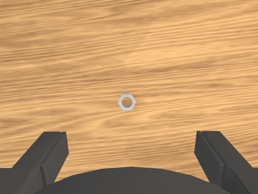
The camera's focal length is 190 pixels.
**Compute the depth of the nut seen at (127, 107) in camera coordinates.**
5.8 inches

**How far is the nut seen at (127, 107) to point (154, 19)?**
2.9 inches

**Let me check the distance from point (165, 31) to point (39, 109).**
4.8 inches

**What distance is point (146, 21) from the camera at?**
5.9 inches

